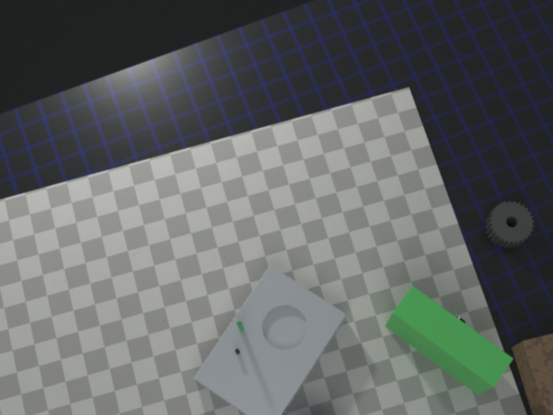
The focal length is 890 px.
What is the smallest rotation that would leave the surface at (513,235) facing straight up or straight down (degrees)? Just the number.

0

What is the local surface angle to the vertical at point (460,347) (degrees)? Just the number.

90

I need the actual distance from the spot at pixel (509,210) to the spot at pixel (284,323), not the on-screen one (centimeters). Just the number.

24.2

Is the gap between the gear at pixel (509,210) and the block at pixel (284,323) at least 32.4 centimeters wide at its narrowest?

no

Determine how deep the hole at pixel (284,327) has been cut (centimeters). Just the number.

0.5

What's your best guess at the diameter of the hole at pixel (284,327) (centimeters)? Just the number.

4.2

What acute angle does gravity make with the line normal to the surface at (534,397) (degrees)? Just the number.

90

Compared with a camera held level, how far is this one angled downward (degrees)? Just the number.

73

